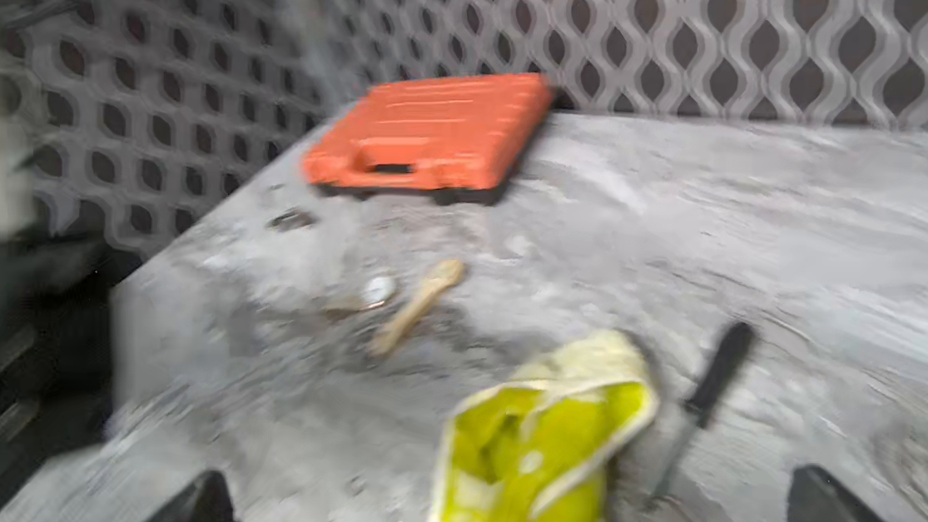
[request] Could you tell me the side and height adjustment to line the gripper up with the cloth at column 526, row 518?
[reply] 0.5 cm to the right and 19.3 cm down.
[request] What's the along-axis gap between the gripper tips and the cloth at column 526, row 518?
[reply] About 13.1 cm, forward only.
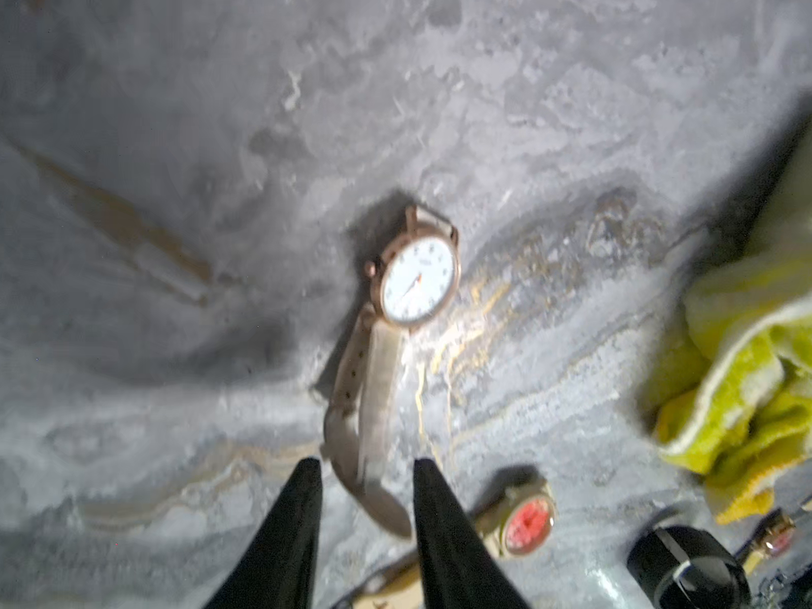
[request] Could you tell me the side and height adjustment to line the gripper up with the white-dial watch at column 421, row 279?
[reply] 1.6 cm to the right and 4.2 cm up.
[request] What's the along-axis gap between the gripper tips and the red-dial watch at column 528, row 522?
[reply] About 3.3 cm, forward only.
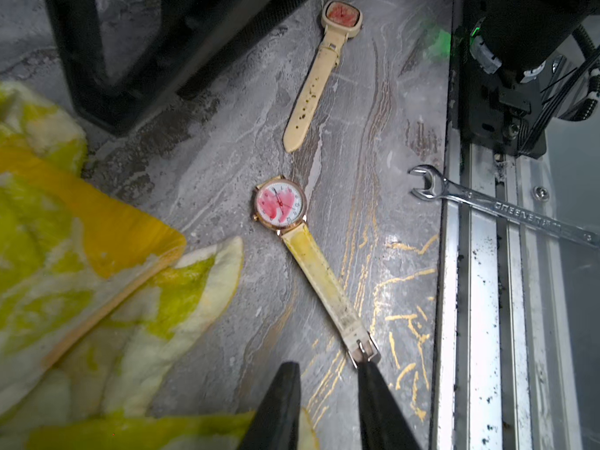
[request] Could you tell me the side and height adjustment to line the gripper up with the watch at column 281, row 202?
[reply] 3.2 cm to the left and 1.2 cm up.
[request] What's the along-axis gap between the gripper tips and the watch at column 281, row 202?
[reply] About 10.3 cm, forward only.
